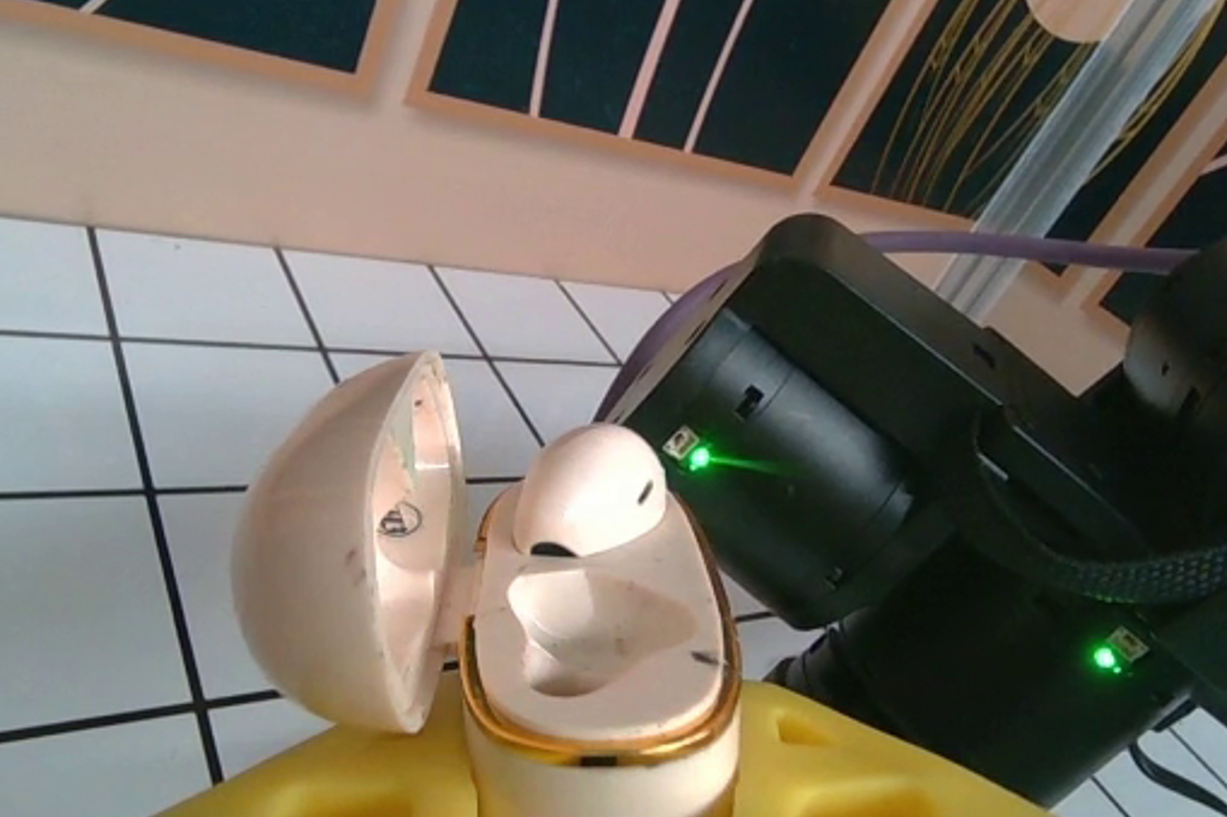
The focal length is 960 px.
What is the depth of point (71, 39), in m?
0.44
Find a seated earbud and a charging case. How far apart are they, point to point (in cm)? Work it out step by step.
Seated earbud: at (591, 495), depth ≈ 9.0 cm
Charging case: at (591, 654), depth ≈ 8.0 cm
Offset in the image plane ≈ 1.2 cm
Depth offset = 9.0 − 8.0 = 1.0 cm
Straight-line distance = √(offset in the image plane² + depth offset²) = √(1.2² + 1.0²) = 1.6 cm
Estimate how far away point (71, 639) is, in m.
0.31
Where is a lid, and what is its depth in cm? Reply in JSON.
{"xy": [350, 538], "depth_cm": 6.4}
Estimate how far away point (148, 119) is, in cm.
47.9
